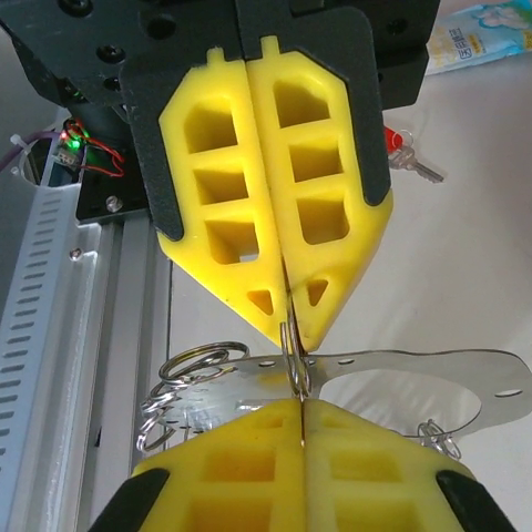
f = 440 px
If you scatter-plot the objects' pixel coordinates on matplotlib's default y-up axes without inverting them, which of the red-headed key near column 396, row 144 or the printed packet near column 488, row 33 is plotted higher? the red-headed key
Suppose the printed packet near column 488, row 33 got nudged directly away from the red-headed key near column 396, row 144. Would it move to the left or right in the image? right
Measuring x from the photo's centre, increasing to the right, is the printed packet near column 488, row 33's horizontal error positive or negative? positive
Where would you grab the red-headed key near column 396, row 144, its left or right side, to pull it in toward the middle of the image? left
